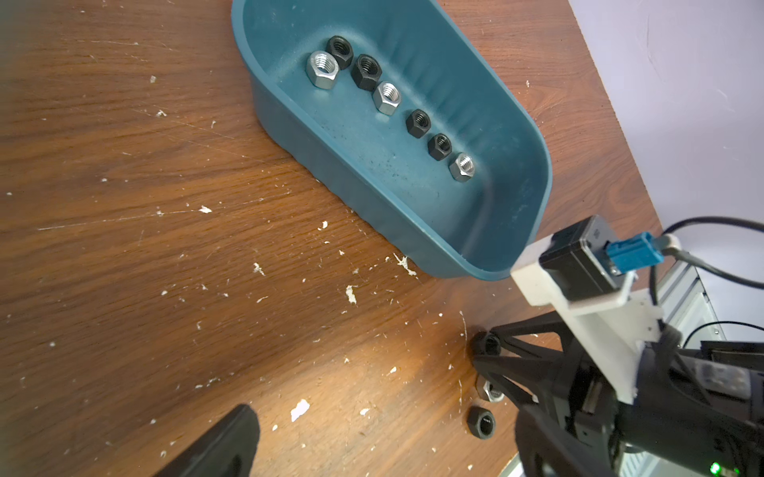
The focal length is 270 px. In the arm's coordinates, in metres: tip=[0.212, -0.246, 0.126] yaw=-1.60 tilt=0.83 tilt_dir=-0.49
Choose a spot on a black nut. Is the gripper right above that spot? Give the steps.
Black nut: pixel (367, 70)
Going straight down, the gripper lands at: (315, 372)
Error right in the image ≈ 0.030 m
Error up in the image ≈ 0.250 m
Image right, in the arm's axes = (cos(yaw), sin(yaw)) = (cos(-1.60), sin(-1.60)) = (-0.029, -1.000)
Image up, in the arm's axes = (-sin(yaw), cos(yaw)) = (1.000, -0.029)
Move = error right × image right + error up × image up = 0.030 × (-0.029, -1.000) + 0.250 × (1.000, -0.029) = (0.249, -0.037) m
New position = tip + move = (0.212, -0.246) + (0.249, -0.037) = (0.461, -0.283) m
Distance to move = √(0.249² + (-0.037)²) = 0.252 m
Lined up (within 0.02 m)? 0.252 ≥ 0.02, so no
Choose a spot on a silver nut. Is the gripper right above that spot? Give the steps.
Silver nut: pixel (322, 66)
Going straight down, the gripper lands at: (315, 372)
Error right in the image ≈ -0.012 m (measured parallel to the ground, though from here the point appears right of the landing spot)
Error up in the image ≈ 0.236 m
Image right, in the arm's axes = (cos(yaw), sin(yaw)) = (cos(-1.60), sin(-1.60)) = (-0.029, -1.000)
Image up, in the arm's axes = (-sin(yaw), cos(yaw)) = (1.000, -0.029)
Move = error right × image right + error up × image up = -0.012 × (-0.029, -1.000) + 0.236 × (1.000, -0.029) = (0.236, 0.005) m
New position = tip + move = (0.212, -0.246) + (0.236, 0.005) = (0.448, -0.241) m
Distance to move = √(0.236² + 0.005²) = 0.236 m
Lined up (within 0.02 m)? 0.236 ≥ 0.02, so no
